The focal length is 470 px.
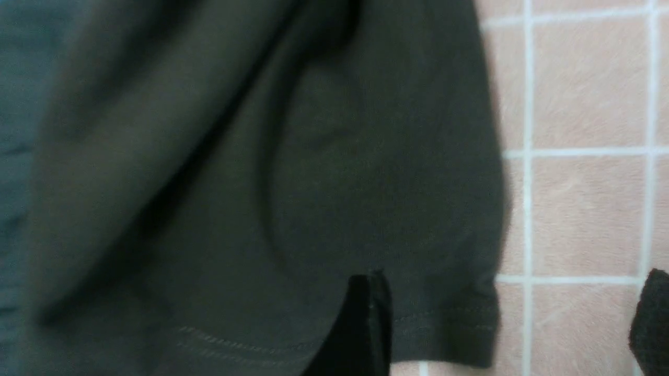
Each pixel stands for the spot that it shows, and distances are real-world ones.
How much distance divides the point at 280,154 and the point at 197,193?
0.133 feet

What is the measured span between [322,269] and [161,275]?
74mm

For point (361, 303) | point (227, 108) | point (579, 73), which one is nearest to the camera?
point (361, 303)

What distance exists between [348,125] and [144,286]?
117mm

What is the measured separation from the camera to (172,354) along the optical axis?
21.5 cm

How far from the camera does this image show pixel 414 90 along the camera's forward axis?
18.0 cm

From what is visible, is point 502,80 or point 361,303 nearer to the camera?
point 361,303

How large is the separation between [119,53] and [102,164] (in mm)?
44

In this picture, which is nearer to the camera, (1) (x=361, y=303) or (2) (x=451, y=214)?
(1) (x=361, y=303)

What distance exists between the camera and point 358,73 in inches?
7.31

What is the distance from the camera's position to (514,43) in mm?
170

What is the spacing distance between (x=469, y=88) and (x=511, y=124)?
2.0cm

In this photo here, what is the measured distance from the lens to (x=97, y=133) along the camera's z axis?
0.190m

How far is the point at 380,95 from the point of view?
184 millimetres

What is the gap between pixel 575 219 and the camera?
0.173 m

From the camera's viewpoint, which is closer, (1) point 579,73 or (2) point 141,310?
(1) point 579,73

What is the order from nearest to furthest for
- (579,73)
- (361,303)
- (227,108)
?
(361,303) → (579,73) → (227,108)

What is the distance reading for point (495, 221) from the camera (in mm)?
180

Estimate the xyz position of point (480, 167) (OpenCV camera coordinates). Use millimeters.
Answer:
(55, -10, 178)

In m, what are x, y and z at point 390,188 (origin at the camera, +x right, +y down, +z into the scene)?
(0.022, -0.002, 0.187)

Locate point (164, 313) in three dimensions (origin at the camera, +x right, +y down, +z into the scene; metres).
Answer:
(-0.077, 0.054, 0.214)

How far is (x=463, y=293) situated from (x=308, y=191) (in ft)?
0.244

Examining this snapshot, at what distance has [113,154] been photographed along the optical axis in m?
0.188
